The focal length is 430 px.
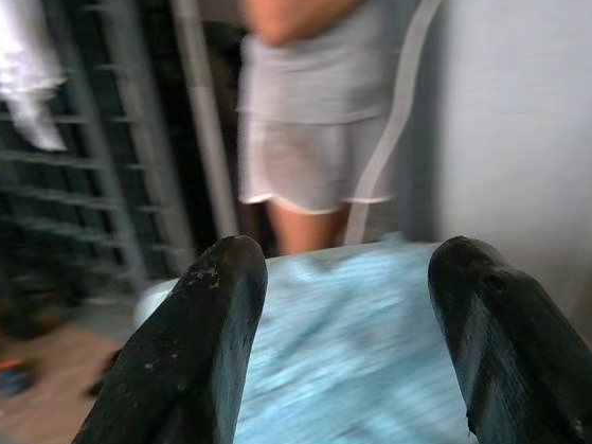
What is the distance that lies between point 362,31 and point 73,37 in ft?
2.31

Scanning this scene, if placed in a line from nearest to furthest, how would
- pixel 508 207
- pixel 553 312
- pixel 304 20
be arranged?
pixel 553 312
pixel 304 20
pixel 508 207

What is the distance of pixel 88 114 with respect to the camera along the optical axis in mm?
1105

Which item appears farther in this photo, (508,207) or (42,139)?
(42,139)

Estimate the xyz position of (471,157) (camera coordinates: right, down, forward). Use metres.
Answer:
(0.335, -0.123, 0.805)

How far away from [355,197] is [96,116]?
698 mm

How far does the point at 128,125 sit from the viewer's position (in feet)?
3.71

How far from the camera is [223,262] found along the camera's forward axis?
3.16 inches

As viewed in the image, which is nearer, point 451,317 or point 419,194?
point 451,317

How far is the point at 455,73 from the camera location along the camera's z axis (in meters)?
0.74

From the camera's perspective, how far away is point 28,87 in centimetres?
112.8

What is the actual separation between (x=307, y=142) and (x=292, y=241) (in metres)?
0.21

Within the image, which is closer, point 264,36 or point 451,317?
point 451,317

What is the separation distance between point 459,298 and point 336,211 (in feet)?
2.55

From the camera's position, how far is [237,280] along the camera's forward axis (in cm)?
7.8

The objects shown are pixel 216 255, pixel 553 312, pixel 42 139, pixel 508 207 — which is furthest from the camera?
pixel 42 139

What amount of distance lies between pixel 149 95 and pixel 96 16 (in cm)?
19.3

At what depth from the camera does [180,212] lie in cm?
114.8

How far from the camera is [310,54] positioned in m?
0.70

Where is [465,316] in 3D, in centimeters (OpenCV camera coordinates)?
(3.3, 1.8, 8.1)

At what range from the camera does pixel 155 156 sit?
3.592ft

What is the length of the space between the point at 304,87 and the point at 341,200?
0.24 metres

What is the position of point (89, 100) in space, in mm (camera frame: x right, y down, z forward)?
(-506, -299, 1087)
